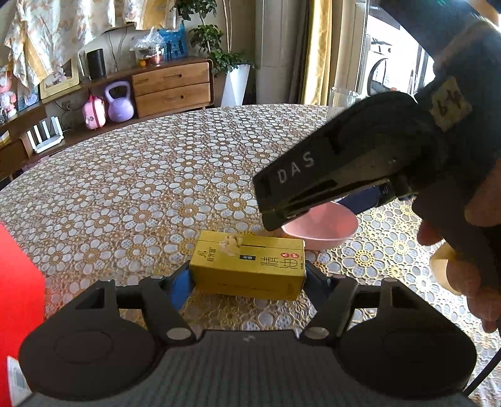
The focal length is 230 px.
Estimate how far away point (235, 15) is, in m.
1.250
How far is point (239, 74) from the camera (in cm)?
144.9
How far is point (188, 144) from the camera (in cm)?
33.5
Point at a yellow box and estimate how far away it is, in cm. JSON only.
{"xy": [250, 269], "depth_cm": 12.1}
